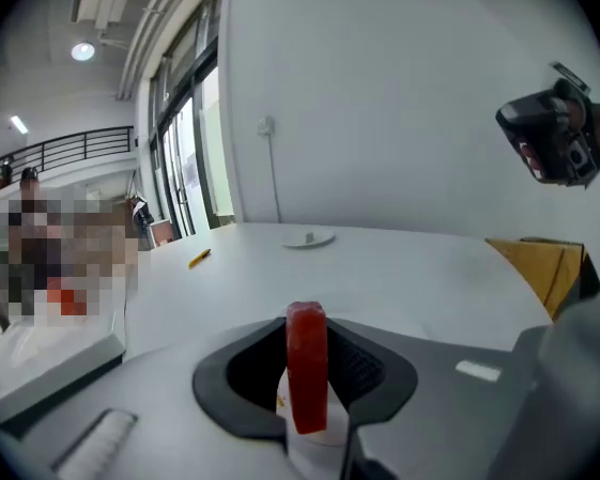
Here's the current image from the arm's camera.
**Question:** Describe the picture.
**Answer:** A black gripper holds a red object above a white table in a bright room with tall windows, with a yellow item and a white plate farther back and part of the view on the left pixelated.

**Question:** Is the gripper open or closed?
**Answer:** The gripper is closed around an object, so its jaws are not fully shut.

**Question:** Find the depth of the point at [434, 139]. Use inches. A rough figure will do. Say it as you would aloud.
**Answer:** Fifteen inches

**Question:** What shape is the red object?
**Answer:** It is a long, narrow block shape.

**Question:** quick q: the point at [386, 149] farther from cam than the spot located at [306, 367]? (Y/N)
**Answer:** Y

